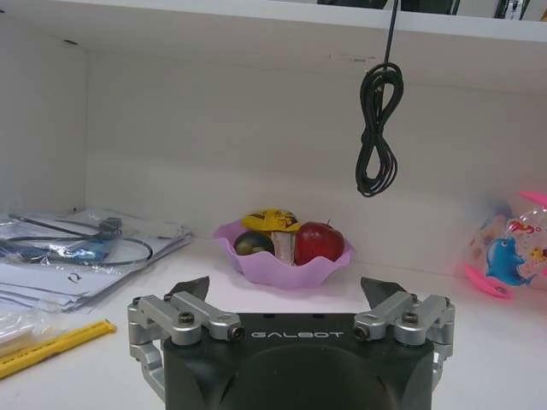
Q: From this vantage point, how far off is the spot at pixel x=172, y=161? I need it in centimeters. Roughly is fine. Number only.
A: 64
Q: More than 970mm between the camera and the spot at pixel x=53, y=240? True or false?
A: false
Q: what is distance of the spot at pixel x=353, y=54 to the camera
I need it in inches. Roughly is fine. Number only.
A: 17
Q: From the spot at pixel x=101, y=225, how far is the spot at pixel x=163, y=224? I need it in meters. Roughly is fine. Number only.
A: 0.12
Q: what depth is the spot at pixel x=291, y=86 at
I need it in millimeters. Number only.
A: 589
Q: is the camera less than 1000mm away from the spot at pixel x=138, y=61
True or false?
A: true
